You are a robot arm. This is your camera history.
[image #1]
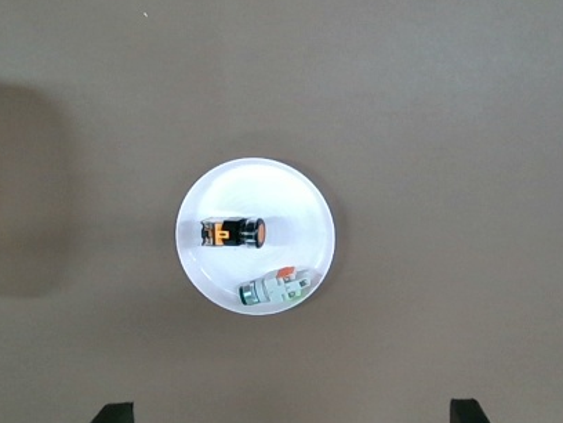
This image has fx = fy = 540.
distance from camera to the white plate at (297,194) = 0.619 m
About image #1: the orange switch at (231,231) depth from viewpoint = 0.599 m
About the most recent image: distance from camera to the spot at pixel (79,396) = 0.694 m
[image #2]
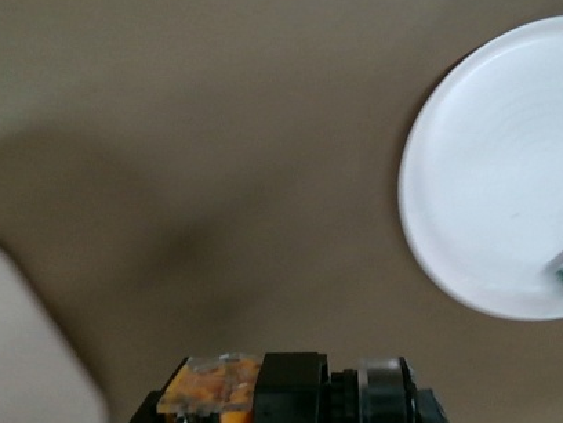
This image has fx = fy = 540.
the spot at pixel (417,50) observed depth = 0.299 m
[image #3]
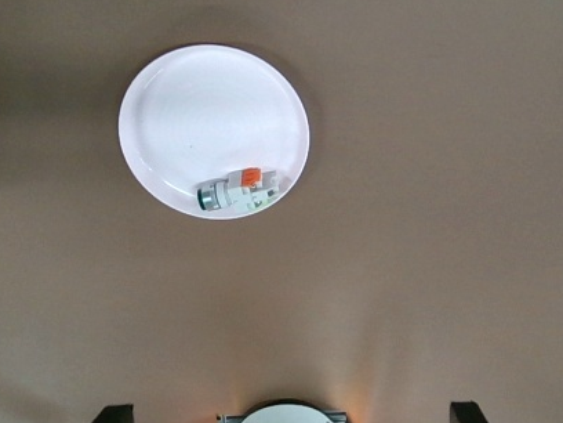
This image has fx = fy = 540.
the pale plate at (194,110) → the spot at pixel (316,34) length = 0.139 m
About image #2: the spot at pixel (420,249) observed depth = 0.322 m
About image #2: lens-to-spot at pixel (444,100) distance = 0.299 m
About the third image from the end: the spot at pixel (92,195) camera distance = 0.654 m
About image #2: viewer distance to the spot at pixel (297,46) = 0.305 m
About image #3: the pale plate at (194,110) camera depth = 0.530 m
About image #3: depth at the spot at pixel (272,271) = 0.636 m
